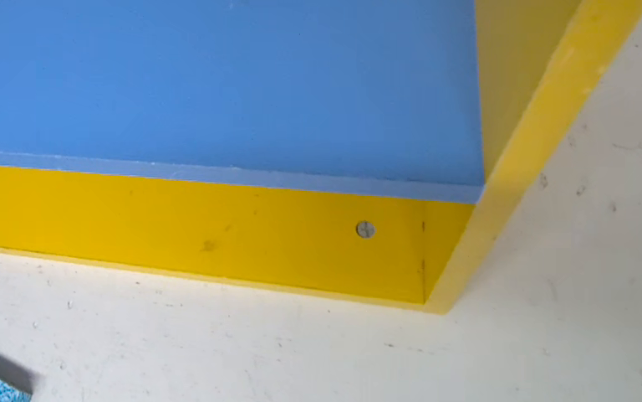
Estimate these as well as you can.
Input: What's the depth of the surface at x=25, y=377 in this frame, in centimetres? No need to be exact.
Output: Looks like 31 cm.
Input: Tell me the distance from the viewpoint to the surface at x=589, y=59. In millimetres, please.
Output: Approximately 142 mm.
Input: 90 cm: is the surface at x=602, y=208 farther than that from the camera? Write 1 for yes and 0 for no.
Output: 0
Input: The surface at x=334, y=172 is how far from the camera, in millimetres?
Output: I'd estimate 203 mm.
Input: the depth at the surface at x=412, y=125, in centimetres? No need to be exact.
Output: Roughly 21 cm.
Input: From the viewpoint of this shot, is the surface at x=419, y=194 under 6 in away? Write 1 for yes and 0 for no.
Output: 0
